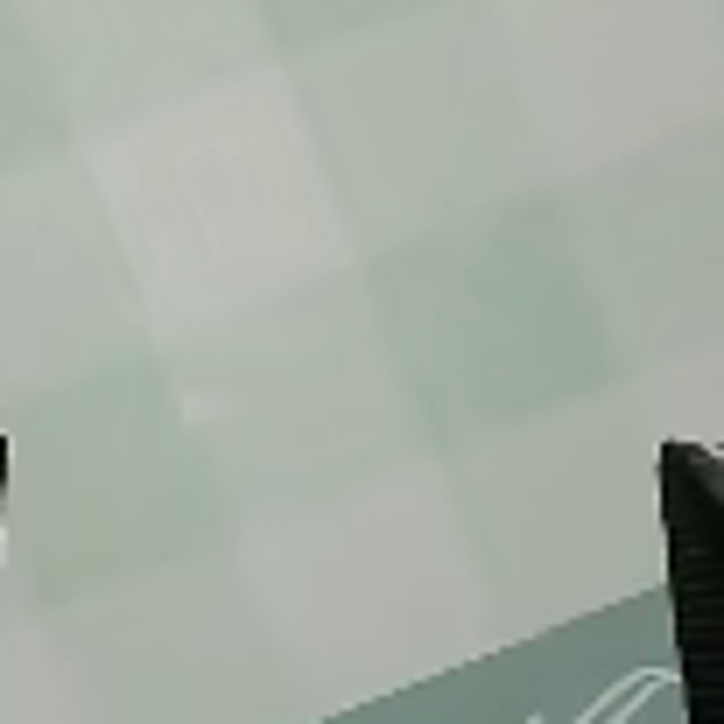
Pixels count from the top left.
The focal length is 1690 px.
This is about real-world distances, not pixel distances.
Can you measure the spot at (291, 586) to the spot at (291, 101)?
It comes to 0.089 m.

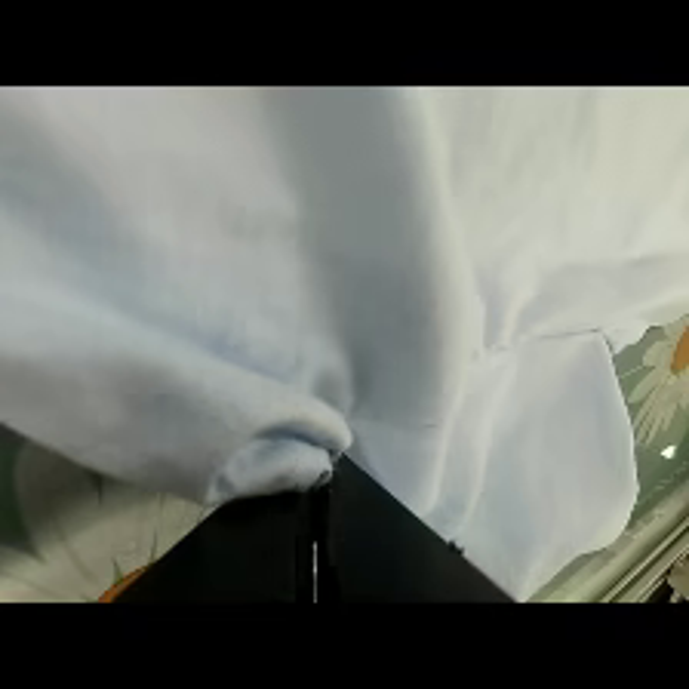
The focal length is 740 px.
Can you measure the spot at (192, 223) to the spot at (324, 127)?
It comes to 0.028 m.

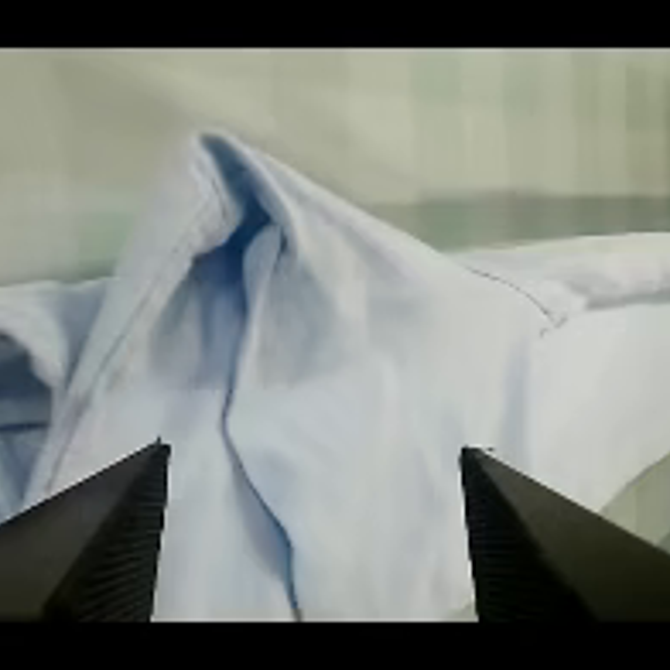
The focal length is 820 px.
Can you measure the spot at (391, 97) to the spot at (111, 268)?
It comes to 0.140 m.

